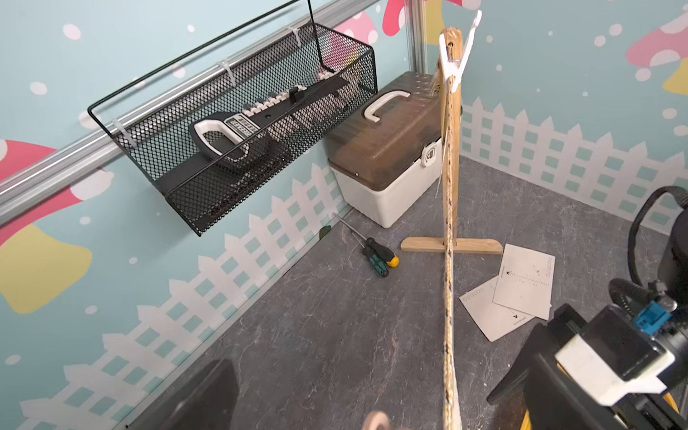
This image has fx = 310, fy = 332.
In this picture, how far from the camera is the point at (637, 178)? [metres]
0.592 metres
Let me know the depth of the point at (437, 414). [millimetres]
504 millimetres
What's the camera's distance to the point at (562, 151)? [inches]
26.8 inches
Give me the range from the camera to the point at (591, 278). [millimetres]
563 millimetres
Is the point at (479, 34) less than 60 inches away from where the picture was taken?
yes
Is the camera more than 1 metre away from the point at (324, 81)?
no
